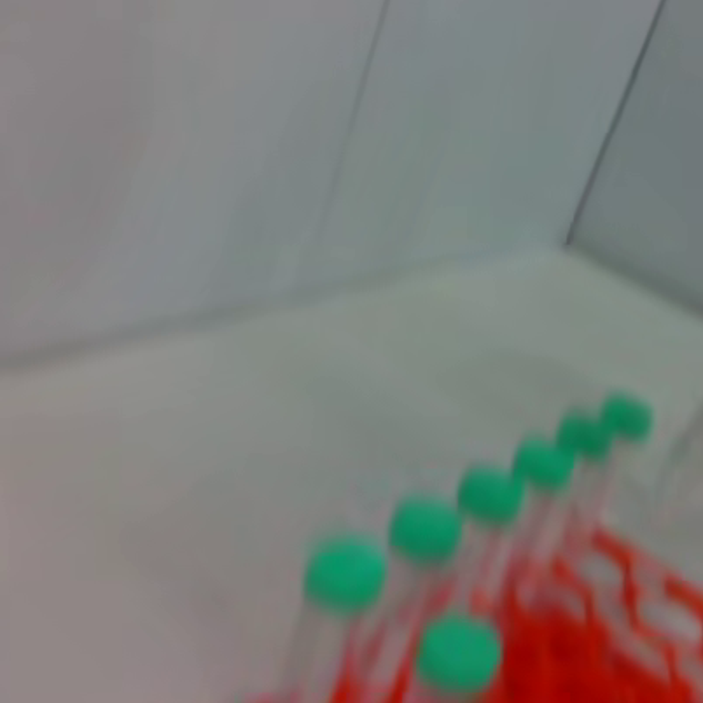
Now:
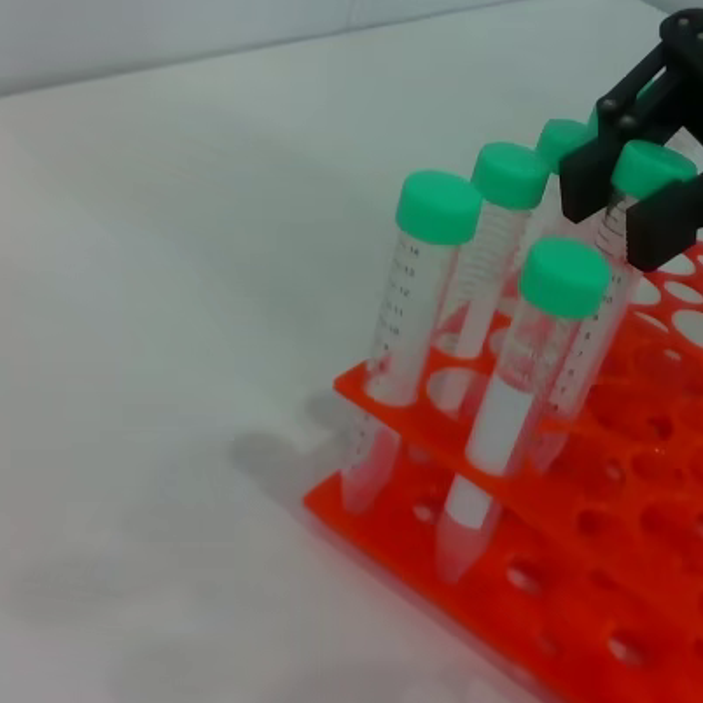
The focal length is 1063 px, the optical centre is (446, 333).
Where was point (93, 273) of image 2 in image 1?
[11, 581]
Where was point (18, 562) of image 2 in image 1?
out of view
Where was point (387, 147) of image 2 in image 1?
[329, 423]
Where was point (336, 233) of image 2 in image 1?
[267, 525]
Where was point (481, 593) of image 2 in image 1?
out of view
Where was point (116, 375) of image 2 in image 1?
out of view
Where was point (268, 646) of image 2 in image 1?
out of view
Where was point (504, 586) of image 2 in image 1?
out of view
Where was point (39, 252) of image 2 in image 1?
out of view
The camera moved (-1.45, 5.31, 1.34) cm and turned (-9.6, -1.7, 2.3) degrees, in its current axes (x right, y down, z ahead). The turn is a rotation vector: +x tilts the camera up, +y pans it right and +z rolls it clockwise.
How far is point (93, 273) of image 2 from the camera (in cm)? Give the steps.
Match in image 1: (11, 581)
Lens distortion: small
Without the rotation = (11, 581) rotated by (9.6, 1.7, -2.3) degrees = (64, 413)
Parallax in y = 413 - 273 = 140 px
Pixels from centre = 413 - 333 = 80 px
Depth = (focal length · move down - pixels from centre · move ahead) / parallax = (1063 · 5.31 - 80 · 1.34) / 140 = (5644.53 - 107.2) / 140 = 5537.33 / 140 = 39.6 cm
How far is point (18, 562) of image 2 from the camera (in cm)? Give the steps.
Match in image 1: out of view, so can't triangulate
Depth by eye ≈ 29.1 cm
